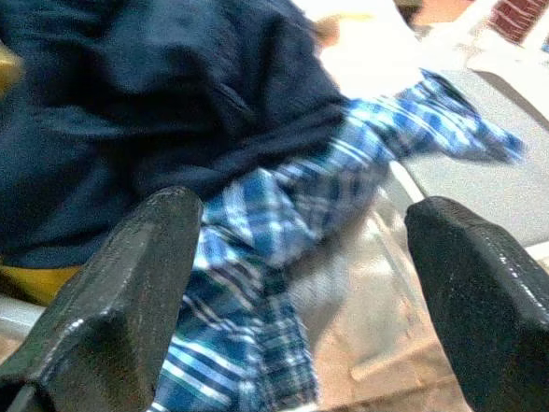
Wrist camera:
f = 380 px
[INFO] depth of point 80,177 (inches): 6.5
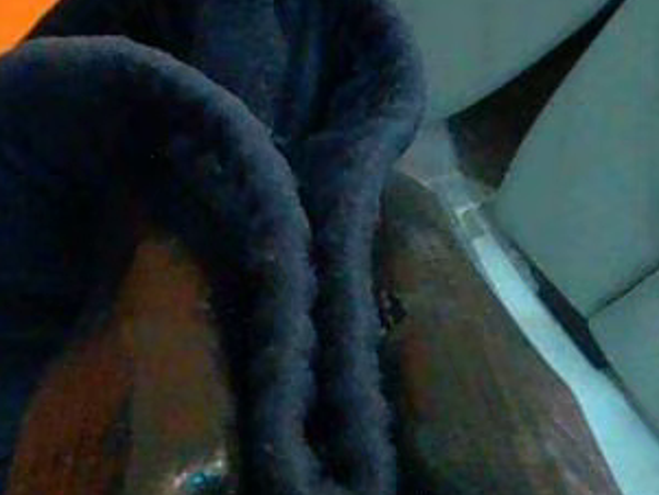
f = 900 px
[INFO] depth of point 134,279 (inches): 2.6
